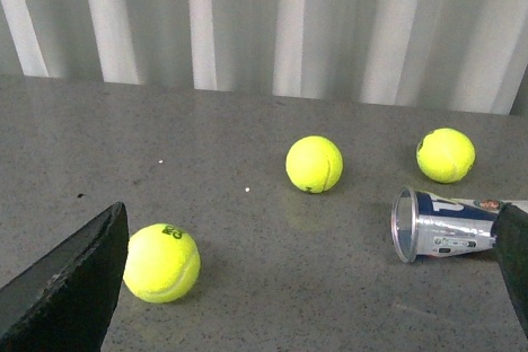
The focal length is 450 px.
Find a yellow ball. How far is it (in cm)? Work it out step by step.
Position in the image: (163, 256)
Edge pixels: (156, 302), (169, 225)
Size in pixels = √((169 - 156)² + (302 - 225)²) = 78 px
Physical size ≈ 6.3 cm
Distance from the camera = focal length × physical size / size in pixels = 450 × 6.3 / 78 = 36.3 cm
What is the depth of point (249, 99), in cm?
73.3
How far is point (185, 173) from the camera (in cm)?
55.7
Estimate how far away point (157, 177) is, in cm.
54.8
